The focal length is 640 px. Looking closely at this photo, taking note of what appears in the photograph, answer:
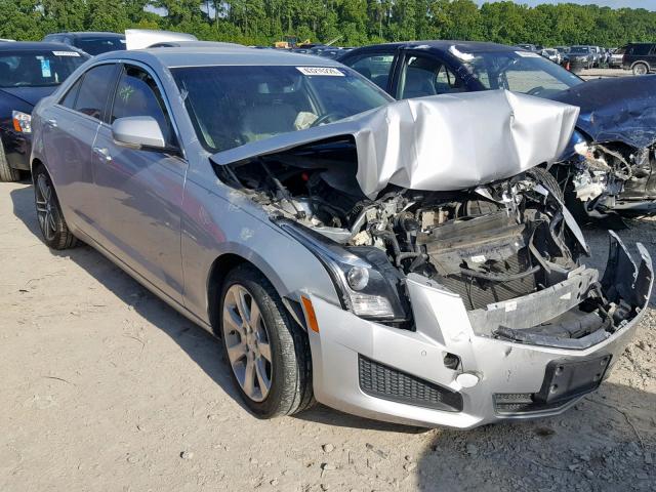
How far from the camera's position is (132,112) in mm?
4051

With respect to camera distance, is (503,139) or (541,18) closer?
(503,139)

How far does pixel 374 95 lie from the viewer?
4426 millimetres

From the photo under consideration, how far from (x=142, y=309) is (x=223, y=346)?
1243 millimetres

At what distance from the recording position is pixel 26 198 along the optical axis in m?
7.38

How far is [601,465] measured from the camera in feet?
9.07

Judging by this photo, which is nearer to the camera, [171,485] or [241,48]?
[171,485]

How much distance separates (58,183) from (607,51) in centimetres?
4251

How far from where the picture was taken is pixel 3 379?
3514 millimetres

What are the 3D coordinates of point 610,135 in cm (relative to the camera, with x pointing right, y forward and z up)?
(240, 545, 93)

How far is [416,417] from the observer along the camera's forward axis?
2.69 meters

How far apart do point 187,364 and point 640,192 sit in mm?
4270

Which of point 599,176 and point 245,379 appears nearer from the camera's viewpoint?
point 245,379

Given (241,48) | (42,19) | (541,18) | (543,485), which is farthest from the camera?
(541,18)

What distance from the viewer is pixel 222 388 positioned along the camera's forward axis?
3412 millimetres

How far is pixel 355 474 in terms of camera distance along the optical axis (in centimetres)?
275

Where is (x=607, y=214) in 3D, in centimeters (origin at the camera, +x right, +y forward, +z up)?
(246, 566, 28)

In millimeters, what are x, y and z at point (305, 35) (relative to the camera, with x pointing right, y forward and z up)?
(-2152, 62750, 20566)

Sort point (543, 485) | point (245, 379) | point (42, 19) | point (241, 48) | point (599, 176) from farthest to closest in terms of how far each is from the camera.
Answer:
point (42, 19) > point (599, 176) > point (241, 48) > point (245, 379) > point (543, 485)

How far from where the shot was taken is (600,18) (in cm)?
7794

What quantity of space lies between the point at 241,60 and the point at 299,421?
229 centimetres

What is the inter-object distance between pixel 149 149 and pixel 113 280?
170 cm

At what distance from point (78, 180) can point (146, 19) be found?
5421cm
